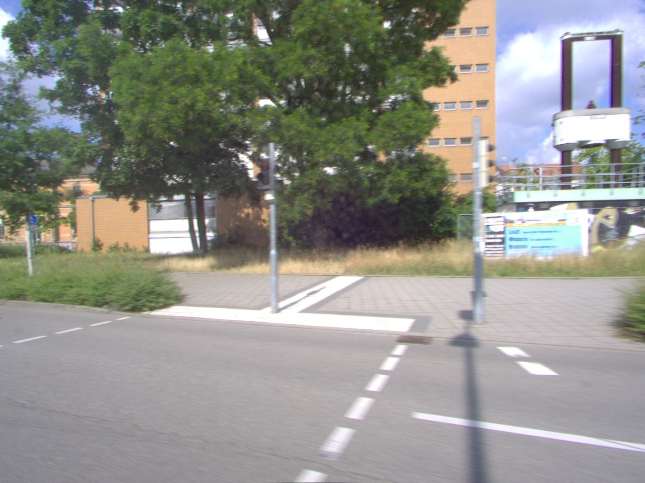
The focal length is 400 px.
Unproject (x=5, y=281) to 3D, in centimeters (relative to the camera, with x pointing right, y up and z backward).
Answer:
(-892, -109, -1084)

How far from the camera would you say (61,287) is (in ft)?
33.1

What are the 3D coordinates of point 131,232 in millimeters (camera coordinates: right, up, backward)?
(-15601, 685, -31884)

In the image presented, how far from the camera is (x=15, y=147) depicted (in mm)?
10895

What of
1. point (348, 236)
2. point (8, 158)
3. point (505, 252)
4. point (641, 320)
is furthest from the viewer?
point (348, 236)

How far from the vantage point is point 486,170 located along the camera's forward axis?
7.12 metres

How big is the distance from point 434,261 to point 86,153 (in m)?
14.4

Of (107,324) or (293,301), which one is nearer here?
(107,324)

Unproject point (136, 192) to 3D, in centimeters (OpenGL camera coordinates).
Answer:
(-956, 243, -2006)

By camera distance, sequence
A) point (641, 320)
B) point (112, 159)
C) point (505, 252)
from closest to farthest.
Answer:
point (641, 320) < point (505, 252) < point (112, 159)

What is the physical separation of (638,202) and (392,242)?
1265 centimetres

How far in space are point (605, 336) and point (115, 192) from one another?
19.2 meters

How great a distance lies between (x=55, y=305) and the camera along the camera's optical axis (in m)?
9.90

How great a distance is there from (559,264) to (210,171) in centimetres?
1219

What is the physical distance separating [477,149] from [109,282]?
8903 mm

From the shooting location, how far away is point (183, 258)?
20.7m

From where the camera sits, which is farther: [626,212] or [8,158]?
[626,212]

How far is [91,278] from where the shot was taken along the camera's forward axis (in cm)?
1000

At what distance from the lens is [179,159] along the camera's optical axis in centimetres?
1533

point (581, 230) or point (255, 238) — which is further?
point (255, 238)

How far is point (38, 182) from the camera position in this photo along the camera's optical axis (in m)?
11.4

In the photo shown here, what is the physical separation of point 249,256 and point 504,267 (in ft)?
35.5

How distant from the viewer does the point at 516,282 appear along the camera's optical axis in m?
11.2
